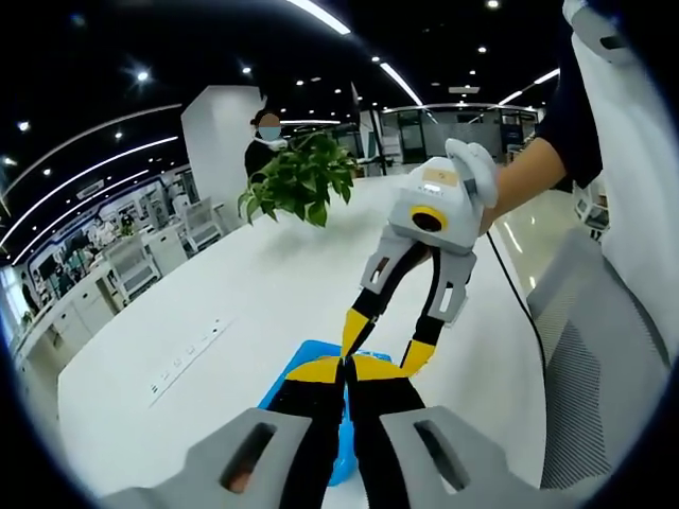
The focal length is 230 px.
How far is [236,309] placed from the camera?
469 mm

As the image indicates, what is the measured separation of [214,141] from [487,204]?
3.424 m

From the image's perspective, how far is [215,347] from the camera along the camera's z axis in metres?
0.362

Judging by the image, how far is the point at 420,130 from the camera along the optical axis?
16.384 ft

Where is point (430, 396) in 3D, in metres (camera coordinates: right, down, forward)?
(0.109, 0.176, 0.226)

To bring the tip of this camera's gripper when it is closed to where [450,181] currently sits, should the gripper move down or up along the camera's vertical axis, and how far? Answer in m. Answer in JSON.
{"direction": "up", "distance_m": 0.108}

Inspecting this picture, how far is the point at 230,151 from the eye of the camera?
2636 millimetres

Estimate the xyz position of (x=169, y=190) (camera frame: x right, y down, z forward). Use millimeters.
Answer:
(-4203, -1579, 4003)

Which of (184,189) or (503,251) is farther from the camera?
(184,189)

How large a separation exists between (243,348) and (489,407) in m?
0.402

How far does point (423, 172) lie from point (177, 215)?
138.36 inches

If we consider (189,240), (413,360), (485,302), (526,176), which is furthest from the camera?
(189,240)

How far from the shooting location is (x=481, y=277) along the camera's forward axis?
0.407 metres

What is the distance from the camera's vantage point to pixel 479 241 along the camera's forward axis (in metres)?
0.539

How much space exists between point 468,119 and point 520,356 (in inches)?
255.25

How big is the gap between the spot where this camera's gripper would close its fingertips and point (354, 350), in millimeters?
75

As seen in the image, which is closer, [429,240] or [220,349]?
[429,240]

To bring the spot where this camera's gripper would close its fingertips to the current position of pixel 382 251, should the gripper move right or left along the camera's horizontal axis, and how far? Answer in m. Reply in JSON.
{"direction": "right", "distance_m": 0.032}

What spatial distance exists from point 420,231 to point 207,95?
3.643 m

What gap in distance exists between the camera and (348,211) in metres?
1.002

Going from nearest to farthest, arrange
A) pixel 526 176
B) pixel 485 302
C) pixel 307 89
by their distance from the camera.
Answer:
pixel 526 176 < pixel 485 302 < pixel 307 89

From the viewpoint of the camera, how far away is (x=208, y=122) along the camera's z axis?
2367mm

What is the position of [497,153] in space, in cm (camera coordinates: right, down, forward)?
(417.2, -279.8, 456.6)

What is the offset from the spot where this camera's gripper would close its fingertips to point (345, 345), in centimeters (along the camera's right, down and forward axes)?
(-0.2, 2.0, 7.0)

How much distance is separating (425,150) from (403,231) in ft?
20.159

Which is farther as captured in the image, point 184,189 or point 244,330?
point 184,189

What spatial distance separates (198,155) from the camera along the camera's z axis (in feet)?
8.895
